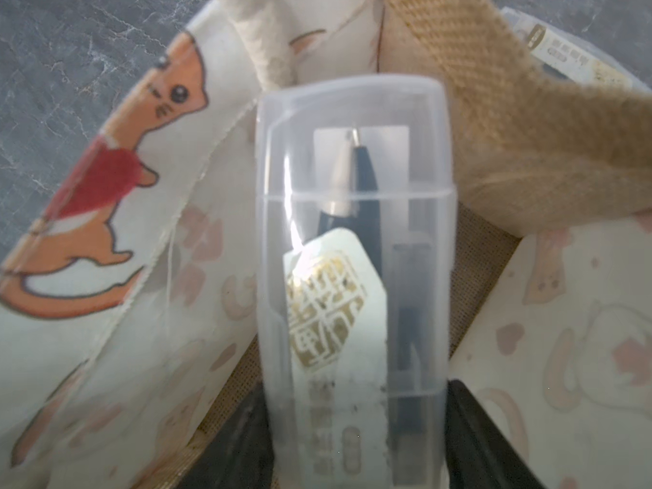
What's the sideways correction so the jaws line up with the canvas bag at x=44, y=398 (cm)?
left 7.5
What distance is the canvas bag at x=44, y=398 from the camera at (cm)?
7.7
